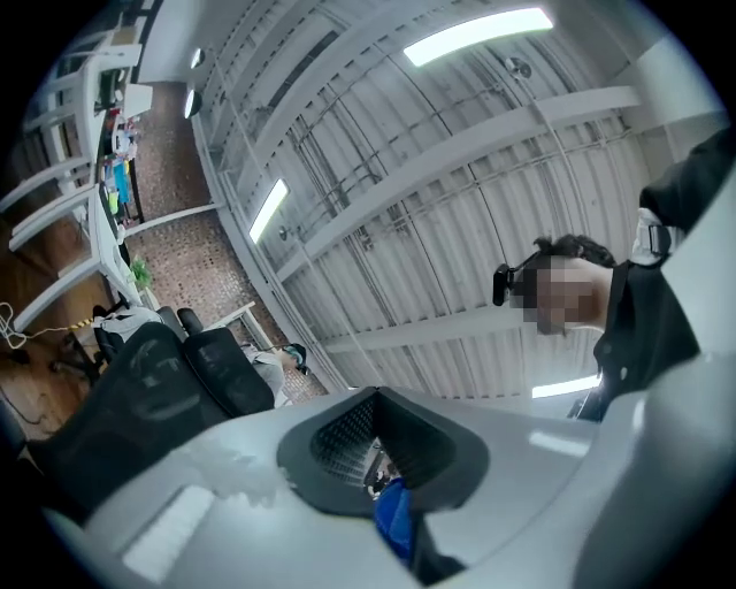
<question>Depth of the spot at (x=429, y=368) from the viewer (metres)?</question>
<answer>Around 2.44 m</answer>
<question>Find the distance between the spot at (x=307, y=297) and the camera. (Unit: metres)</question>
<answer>Around 3.01 m</answer>
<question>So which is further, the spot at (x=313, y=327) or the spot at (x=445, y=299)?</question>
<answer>The spot at (x=313, y=327)</answer>
